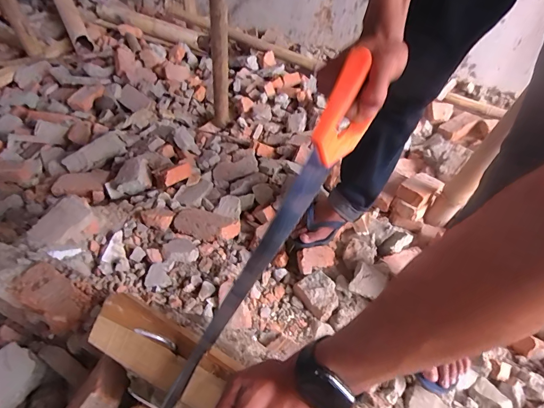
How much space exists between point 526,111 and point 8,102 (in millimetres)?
1587

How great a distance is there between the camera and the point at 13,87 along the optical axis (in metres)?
1.418

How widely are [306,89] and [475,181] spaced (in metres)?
0.875

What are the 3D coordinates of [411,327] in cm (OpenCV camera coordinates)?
(9.8, 8.7, 23.1)

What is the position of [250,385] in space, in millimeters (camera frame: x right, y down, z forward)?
(-19, 167, 300)

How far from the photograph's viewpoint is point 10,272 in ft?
1.931

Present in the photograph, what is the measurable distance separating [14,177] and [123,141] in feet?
1.126

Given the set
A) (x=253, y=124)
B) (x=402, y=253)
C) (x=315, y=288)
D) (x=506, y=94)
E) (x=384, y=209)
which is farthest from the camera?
(x=506, y=94)

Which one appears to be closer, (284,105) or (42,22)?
(284,105)

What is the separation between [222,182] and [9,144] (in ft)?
2.299

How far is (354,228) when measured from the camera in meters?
0.941

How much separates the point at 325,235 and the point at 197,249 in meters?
0.323

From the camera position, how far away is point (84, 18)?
1846 millimetres

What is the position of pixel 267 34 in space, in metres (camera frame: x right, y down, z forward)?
(-0.023, -0.945, 1.975)

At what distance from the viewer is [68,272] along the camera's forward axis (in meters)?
0.633

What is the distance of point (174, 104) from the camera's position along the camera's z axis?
4.861 feet

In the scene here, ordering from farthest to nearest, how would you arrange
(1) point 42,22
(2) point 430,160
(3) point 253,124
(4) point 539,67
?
(1) point 42,22 → (3) point 253,124 → (2) point 430,160 → (4) point 539,67

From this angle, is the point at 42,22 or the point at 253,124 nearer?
the point at 253,124

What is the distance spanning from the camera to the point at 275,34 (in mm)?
1980

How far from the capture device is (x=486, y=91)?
160.1 cm

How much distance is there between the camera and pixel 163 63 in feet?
5.500

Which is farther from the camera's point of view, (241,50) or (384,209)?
(241,50)

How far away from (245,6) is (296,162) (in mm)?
1240
